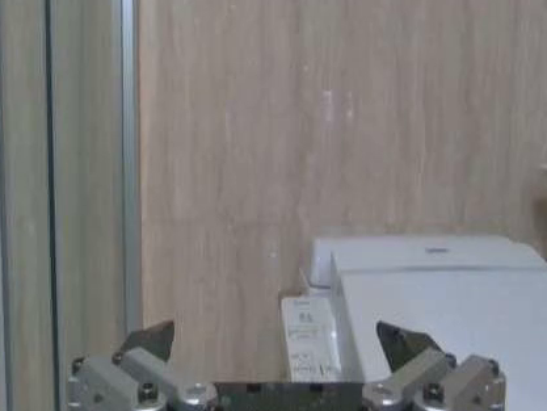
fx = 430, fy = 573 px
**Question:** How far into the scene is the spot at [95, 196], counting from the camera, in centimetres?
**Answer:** 87.8

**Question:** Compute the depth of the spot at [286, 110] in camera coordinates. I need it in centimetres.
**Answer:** 99.9

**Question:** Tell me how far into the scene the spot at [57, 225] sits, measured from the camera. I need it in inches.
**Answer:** 23.7

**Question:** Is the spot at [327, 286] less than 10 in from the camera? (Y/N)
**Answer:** N

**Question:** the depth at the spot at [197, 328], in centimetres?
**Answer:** 99.8

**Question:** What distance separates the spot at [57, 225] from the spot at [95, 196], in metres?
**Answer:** 0.285

